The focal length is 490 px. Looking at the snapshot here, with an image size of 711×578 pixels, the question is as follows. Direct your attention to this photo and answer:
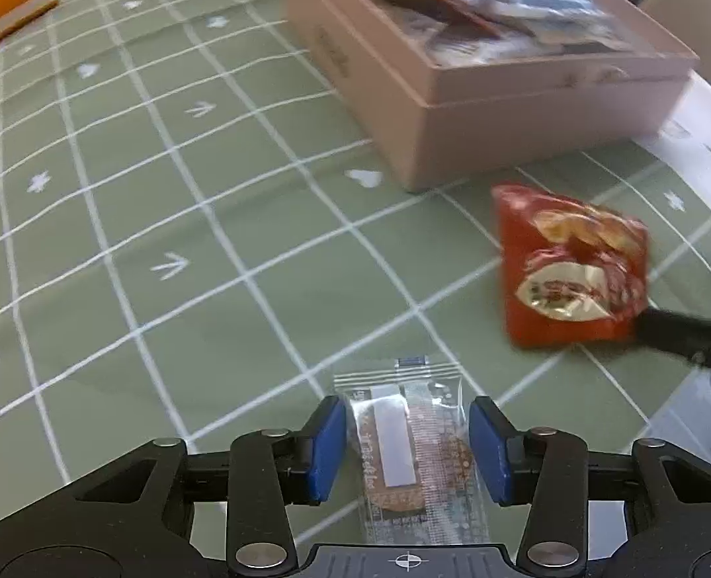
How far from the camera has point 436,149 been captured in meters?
0.211

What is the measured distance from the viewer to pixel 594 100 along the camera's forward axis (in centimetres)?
22.4

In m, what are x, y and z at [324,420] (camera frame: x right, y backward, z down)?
(-0.008, -0.115, 0.031)

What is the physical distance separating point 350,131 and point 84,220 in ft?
0.468

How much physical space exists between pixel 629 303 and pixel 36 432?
0.801ft

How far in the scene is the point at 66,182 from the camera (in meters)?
0.225

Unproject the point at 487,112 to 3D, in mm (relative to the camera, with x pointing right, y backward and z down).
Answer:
(57, -203, -78)

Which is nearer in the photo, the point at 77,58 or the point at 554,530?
the point at 554,530

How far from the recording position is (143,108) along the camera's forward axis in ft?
0.848

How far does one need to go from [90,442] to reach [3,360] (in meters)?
0.060

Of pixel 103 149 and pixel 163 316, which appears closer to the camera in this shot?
pixel 163 316

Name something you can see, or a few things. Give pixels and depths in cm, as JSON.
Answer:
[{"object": "table", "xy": [75, 252], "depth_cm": 20.1}]

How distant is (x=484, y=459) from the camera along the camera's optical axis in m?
0.111

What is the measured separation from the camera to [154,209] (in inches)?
8.49

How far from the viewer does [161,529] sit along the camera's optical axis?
0.064m

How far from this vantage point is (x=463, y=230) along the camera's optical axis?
216 millimetres

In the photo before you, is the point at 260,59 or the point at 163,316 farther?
the point at 260,59

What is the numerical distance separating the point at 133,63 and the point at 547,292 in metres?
0.292
